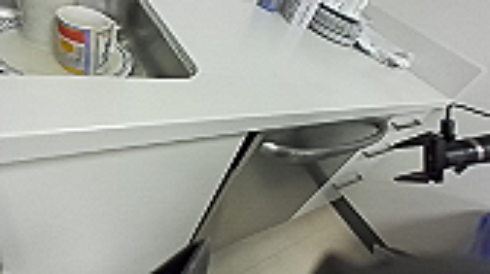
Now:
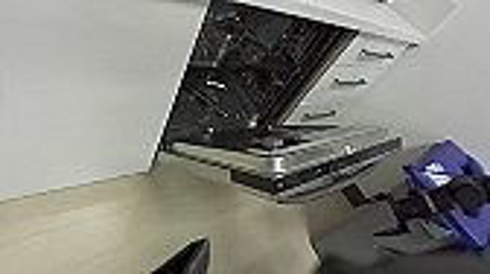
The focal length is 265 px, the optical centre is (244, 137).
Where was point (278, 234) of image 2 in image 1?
out of view
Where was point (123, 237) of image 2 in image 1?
out of view
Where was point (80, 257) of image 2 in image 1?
out of view
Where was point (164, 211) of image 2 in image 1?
hidden
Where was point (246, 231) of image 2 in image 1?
out of view
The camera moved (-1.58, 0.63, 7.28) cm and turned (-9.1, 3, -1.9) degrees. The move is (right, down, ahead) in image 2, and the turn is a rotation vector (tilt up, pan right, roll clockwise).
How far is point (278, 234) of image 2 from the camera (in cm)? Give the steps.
Same point in image 1: out of view, so can't triangulate
Depth ~ 133.1 cm
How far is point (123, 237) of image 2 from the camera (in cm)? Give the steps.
Same point in image 1: out of view, so can't triangulate
Depth ~ 100.3 cm
